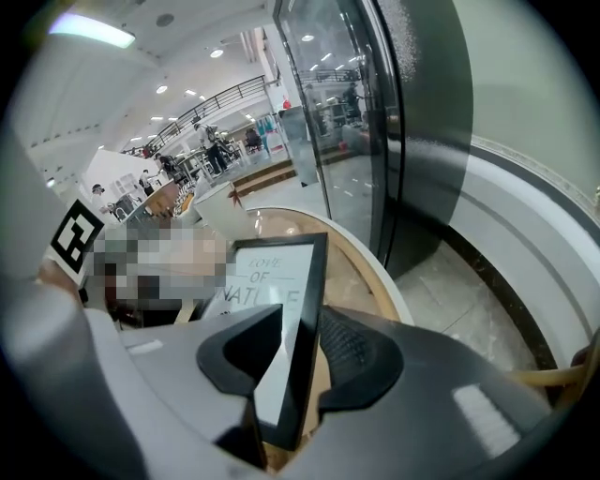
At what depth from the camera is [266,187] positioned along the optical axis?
6.539 ft

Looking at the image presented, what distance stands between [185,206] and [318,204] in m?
2.114

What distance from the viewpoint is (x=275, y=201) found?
153.2 centimetres

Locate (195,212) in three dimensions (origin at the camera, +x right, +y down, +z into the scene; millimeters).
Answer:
(-1604, -389, 1822)

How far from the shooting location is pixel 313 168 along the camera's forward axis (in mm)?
1412

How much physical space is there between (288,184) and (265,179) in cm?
41.8

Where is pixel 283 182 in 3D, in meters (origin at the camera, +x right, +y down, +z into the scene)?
(-0.257, -0.793, 1.918)

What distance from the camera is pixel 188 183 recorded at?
77.48 inches

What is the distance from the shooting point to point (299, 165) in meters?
1.403

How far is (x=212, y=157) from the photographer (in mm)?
2999

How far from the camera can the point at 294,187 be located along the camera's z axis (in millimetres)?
1655

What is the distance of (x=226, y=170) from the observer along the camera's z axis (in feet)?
11.273

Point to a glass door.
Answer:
(375, 112)
